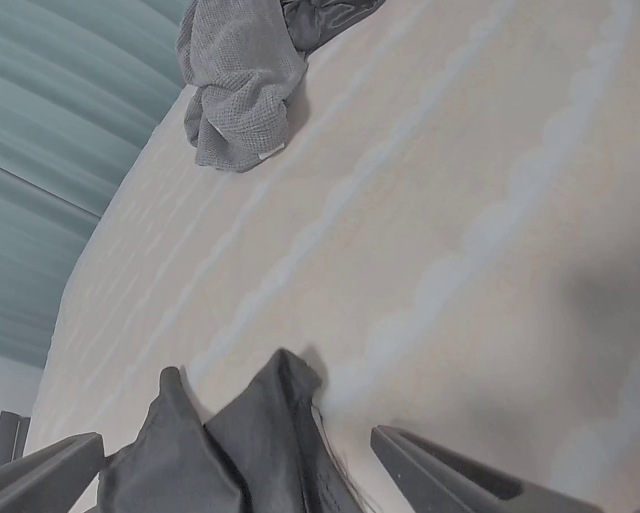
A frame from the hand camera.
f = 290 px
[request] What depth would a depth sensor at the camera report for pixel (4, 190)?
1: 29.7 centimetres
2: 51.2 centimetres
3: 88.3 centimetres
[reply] 3
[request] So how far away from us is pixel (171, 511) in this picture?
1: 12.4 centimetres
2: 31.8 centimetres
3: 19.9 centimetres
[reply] 1
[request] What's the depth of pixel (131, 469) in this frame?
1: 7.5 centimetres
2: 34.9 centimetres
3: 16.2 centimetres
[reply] 3
